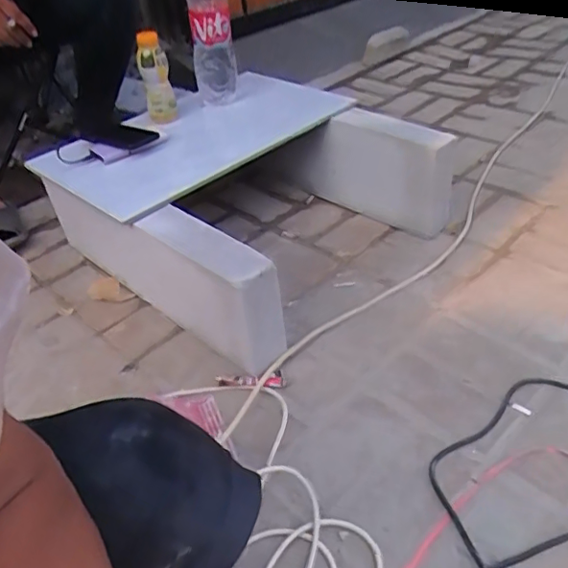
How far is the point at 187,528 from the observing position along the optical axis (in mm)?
322

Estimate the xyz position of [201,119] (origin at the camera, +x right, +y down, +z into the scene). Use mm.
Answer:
(-188, -376, 1271)

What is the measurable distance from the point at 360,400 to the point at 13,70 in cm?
150.0

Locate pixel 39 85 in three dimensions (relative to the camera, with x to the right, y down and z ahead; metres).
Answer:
(-0.717, -0.582, 1.633)

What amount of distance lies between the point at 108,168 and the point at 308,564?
0.761 meters

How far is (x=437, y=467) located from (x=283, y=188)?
0.753 metres

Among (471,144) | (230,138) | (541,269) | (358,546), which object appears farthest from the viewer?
(471,144)

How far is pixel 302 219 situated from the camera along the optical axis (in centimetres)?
119.2

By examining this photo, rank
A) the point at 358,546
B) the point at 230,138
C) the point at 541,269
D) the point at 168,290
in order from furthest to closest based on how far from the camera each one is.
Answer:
the point at 230,138 → the point at 541,269 → the point at 168,290 → the point at 358,546

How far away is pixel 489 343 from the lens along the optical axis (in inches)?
35.13

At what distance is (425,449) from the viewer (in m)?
0.749

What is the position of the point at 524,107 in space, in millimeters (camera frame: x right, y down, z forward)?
(632, -463, 1463)

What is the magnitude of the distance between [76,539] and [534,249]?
101.0 cm

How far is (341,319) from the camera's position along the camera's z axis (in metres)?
0.960

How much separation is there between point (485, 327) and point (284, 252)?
43.4cm

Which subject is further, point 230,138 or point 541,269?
point 230,138

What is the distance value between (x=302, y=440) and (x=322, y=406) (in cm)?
7.1

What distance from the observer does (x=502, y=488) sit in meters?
0.701

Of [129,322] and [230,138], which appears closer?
[129,322]

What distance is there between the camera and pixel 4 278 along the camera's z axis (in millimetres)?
269

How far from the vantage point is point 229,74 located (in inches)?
44.51

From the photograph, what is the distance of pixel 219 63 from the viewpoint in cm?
112.1

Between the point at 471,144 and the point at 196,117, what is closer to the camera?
the point at 196,117
